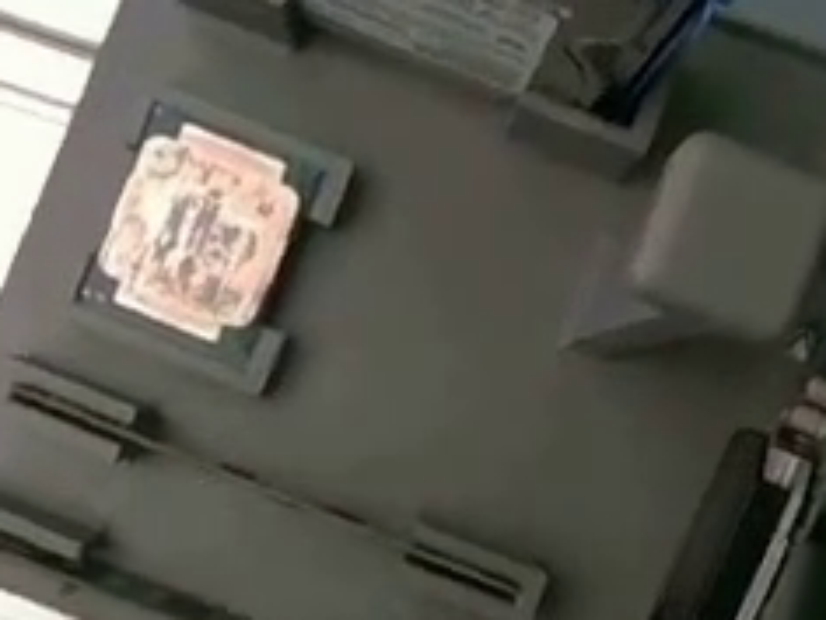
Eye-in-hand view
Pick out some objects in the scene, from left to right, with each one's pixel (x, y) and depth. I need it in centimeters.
- gray plastic block: [85, 418], 33.6 cm
- gray plastic block: [250, 366], 35.3 cm
- gray plastic block: [323, 180], 35.4 cm
- gray plastic block: [568, 134], 33.8 cm

